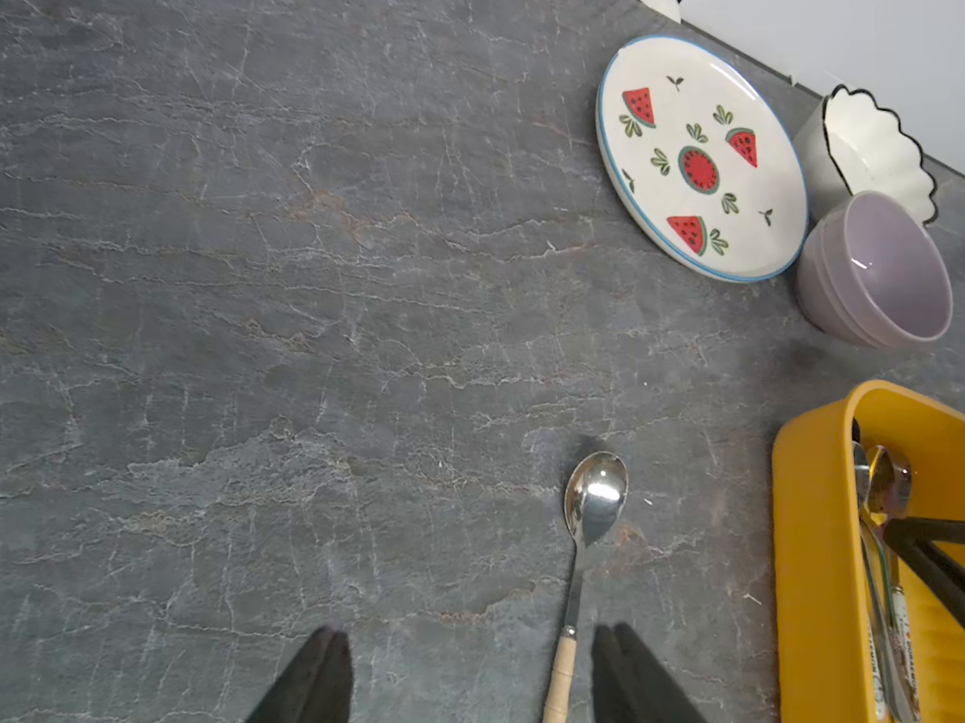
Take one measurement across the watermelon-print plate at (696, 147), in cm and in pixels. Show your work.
Real size ≈ 20.4 cm
Edges: (626, 46), (774, 275)
Size in the image = √((774 − 626)² + (275 − 46)²) = 273 px
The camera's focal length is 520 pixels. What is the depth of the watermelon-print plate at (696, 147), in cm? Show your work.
Distance = focal length × real size ÷ size in the image = 520 × 20.4 ÷ 273 = 38.9 cm
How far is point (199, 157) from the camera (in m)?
0.285
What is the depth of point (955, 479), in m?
0.380
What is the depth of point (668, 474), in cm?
33.7
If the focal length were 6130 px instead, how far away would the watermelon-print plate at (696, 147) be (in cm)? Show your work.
Distance = focal length × real size ÷ size in the image = 6130 × 20.4 ÷ 273 = 458.1 cm
